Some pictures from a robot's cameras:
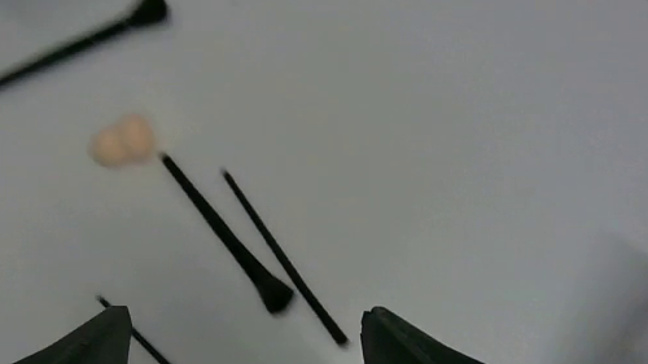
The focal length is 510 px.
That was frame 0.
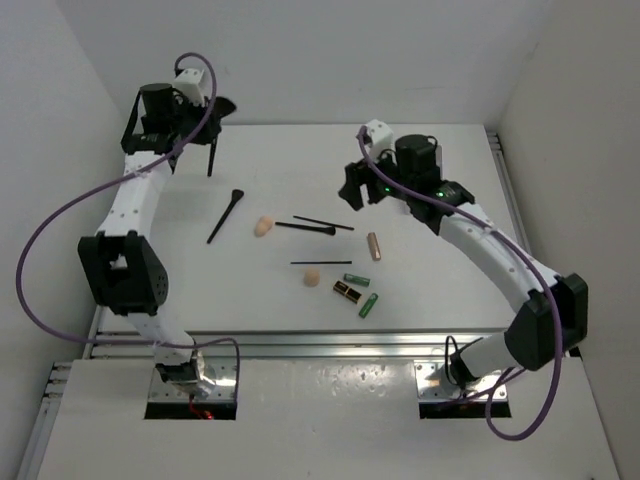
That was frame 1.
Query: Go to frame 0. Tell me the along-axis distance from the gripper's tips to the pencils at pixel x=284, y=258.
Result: ~17.8 cm.
